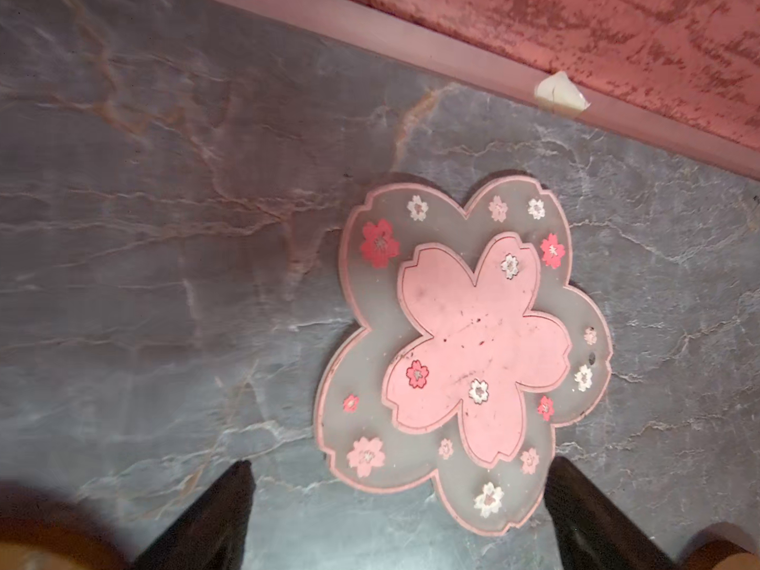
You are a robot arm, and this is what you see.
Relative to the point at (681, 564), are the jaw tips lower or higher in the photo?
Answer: higher
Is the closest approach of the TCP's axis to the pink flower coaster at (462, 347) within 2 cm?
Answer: nope
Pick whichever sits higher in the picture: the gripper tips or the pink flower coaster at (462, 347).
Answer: the pink flower coaster at (462, 347)
